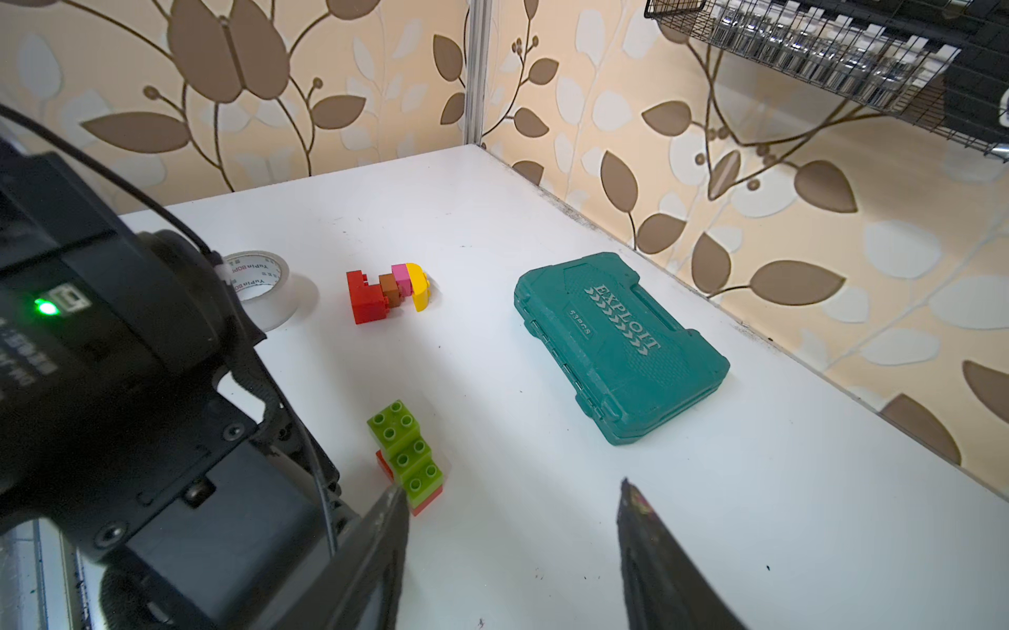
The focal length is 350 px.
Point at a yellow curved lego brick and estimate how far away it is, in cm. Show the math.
Position in the image: (418, 279)
Opposite edges: (415, 264), (424, 309)
Apparent size = √((424 − 415)² + (309 − 264)²) = 46 px
Physical size ≈ 6.4 cm
Depth = focal length × physical size ÷ apparent size = 350 × 6.4 ÷ 46 = 48.7 cm
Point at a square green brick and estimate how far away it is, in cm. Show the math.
Position in the image: (394, 425)
Opposite edges: (381, 411), (406, 447)
Apparent size = √((406 − 381)² + (447 − 411)²) = 44 px
Physical size ≈ 3.7 cm
Depth = focal length × physical size ÷ apparent size = 350 × 3.7 ÷ 44 = 29.4 cm
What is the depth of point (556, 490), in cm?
35.8
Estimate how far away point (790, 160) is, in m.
0.502
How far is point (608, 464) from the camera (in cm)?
38.5
